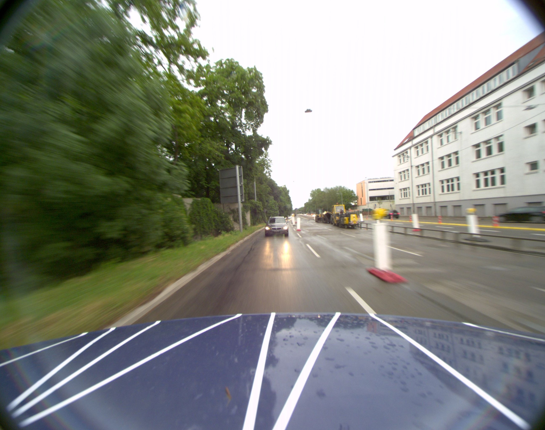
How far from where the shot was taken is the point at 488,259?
6.59 m

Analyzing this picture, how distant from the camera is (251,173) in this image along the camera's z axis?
26.4 m

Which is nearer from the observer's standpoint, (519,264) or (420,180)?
(519,264)

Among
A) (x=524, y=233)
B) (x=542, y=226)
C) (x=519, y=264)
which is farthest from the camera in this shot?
(x=542, y=226)

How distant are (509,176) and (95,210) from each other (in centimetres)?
3561

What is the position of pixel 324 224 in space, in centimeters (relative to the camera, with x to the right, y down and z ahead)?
(867, 162, 3220)

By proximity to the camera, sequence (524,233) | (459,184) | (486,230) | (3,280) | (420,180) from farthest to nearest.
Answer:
(420,180), (459,184), (486,230), (524,233), (3,280)

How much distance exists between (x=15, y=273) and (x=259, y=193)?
141 feet

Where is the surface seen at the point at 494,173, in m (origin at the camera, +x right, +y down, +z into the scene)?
(27.88, -5.14, 24.05)

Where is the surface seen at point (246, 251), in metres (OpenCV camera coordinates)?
(-1.21, 1.72, 8.89)

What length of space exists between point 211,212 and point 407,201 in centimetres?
4099

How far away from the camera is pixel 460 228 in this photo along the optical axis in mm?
14985

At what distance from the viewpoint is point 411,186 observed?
128 ft

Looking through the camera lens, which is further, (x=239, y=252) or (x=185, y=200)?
(x=185, y=200)

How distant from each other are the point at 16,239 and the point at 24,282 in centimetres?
112

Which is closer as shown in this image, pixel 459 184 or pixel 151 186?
pixel 151 186

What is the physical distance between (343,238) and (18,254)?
14.0m

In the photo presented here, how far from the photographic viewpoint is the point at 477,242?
9.30m

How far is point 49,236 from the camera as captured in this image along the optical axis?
5067 mm

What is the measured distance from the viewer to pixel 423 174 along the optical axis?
35561 mm

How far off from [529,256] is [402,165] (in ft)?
135

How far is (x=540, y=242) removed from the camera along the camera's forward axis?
342 inches

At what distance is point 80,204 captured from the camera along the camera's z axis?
455 cm
